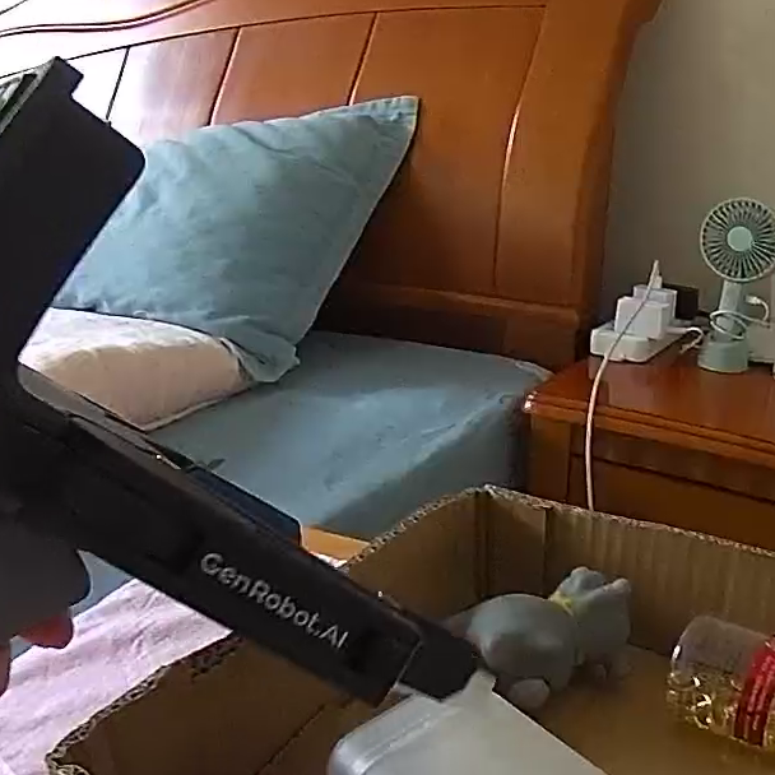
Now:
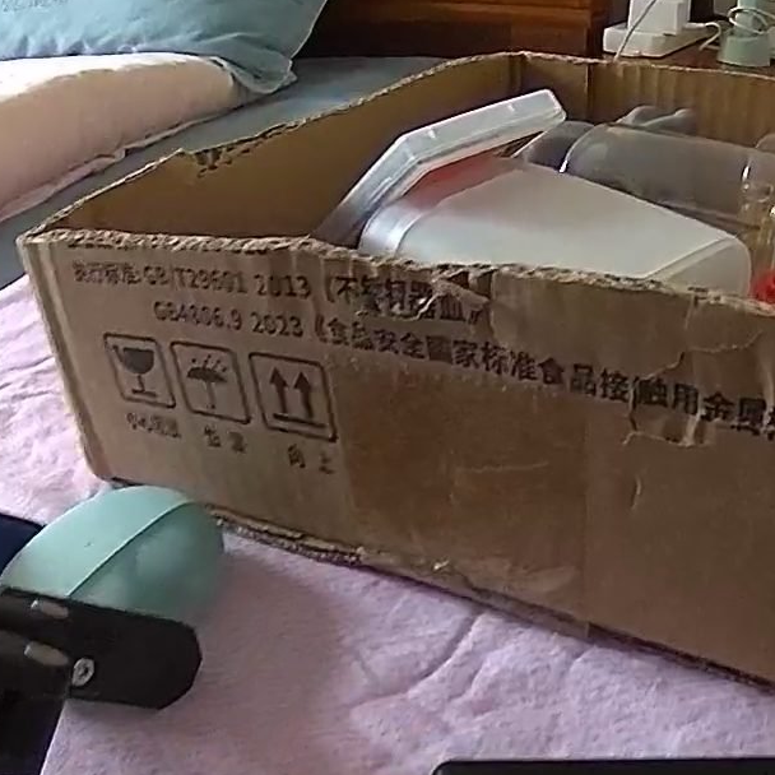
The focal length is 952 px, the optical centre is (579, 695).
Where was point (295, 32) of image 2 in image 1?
[300, 317]
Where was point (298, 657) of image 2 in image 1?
out of view
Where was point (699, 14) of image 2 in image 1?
[683, 312]
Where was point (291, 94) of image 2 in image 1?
[293, 384]
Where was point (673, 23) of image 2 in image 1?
[658, 327]
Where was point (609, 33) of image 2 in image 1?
[596, 335]
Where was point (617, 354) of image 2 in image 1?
out of view
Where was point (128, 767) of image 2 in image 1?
out of view
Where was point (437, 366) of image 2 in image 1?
out of view
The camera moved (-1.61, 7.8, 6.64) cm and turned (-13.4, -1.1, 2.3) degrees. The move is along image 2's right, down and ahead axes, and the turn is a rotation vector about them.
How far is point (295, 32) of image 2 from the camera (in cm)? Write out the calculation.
Same point in image 1: (300, 317)
Lens distortion: too large to triangulate
Depth by eye ≈ 81.8 cm
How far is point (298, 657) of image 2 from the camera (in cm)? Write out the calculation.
Same point in image 1: out of view, so can't triangulate
Depth by eye ≈ 19.5 cm
